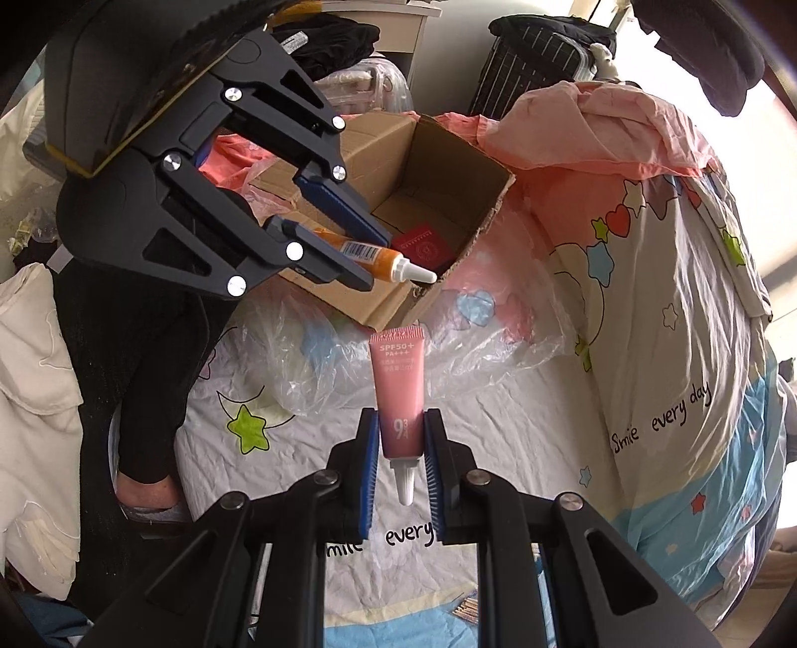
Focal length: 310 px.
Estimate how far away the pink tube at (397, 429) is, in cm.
13.1
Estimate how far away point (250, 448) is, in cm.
33.7
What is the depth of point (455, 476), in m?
0.08
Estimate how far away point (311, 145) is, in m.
0.11
